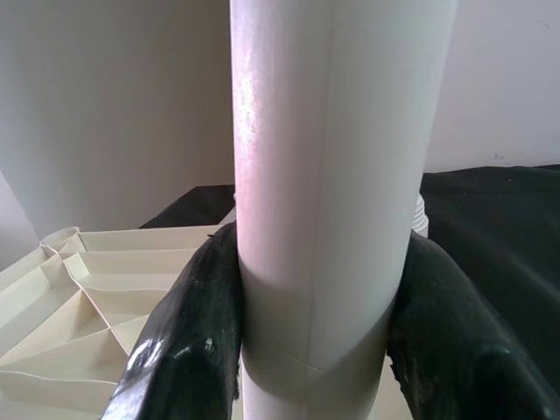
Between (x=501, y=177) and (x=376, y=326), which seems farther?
(x=501, y=177)

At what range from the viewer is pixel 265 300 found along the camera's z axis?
69 millimetres

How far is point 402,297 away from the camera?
6.8 cm

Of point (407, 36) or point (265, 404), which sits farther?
point (265, 404)

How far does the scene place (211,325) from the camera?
59 mm

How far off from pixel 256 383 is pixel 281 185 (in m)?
0.047

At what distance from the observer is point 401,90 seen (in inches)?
2.18

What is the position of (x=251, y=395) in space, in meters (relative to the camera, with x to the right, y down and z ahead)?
(-0.007, 0.044, 0.082)

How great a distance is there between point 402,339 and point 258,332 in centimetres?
2.8

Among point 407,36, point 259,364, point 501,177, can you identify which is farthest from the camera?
point 501,177

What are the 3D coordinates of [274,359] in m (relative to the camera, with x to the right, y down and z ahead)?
(-0.001, 0.031, 0.072)

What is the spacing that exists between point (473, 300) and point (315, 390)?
0.117 feet

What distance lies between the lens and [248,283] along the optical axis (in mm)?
71

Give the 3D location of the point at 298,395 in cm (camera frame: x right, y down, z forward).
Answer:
(0.4, 3.9, 7.4)

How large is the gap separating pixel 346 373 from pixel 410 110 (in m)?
0.051

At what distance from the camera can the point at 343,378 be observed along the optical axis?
71 mm

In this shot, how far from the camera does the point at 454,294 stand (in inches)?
2.41

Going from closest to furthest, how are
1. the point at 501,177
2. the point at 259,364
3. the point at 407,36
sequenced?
the point at 407,36
the point at 259,364
the point at 501,177

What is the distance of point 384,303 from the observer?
6.7 centimetres

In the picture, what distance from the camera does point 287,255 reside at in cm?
6.3

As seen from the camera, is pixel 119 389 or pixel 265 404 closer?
pixel 119 389

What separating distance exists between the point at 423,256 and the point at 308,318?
0.084 feet
